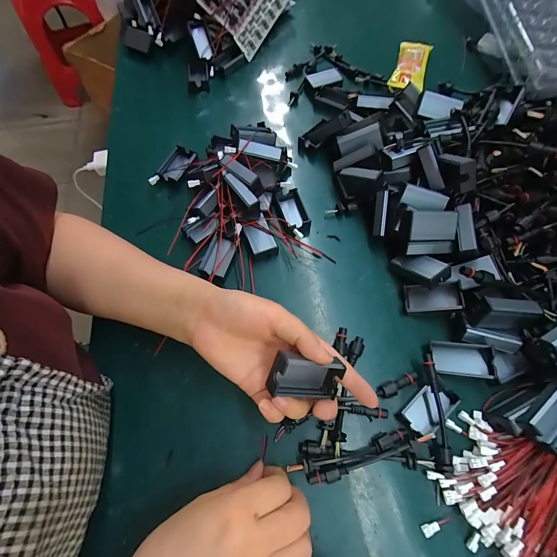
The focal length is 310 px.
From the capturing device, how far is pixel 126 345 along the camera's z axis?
0.307 meters

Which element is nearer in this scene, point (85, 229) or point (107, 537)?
point (107, 537)

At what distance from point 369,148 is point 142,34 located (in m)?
0.435

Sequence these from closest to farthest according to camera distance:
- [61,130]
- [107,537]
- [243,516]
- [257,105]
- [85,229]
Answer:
[243,516], [107,537], [85,229], [257,105], [61,130]

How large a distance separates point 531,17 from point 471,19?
0.662ft

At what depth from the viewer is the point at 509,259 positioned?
1.077 feet

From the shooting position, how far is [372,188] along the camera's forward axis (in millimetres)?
364

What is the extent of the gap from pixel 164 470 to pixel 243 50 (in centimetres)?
58.3

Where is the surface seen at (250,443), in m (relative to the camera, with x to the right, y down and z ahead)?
(-0.025, 0.146, 0.274)

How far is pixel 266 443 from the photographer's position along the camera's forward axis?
272 millimetres

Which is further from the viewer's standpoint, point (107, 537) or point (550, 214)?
point (550, 214)

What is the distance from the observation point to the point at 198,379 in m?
0.295

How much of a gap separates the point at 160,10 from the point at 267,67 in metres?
0.192

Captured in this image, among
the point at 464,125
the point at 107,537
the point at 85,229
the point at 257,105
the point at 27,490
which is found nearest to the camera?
the point at 27,490

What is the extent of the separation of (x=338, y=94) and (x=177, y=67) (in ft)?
0.875

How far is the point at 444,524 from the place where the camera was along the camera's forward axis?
0.246 m

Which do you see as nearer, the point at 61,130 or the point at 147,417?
the point at 147,417

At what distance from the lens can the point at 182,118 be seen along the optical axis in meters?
0.454

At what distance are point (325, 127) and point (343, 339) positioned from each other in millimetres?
270

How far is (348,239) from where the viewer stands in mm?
362

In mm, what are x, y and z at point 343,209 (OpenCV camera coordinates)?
(78, -82, 371)

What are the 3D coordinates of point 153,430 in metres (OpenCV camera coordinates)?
(-0.111, 0.136, 0.277)

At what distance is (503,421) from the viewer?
10.27 inches
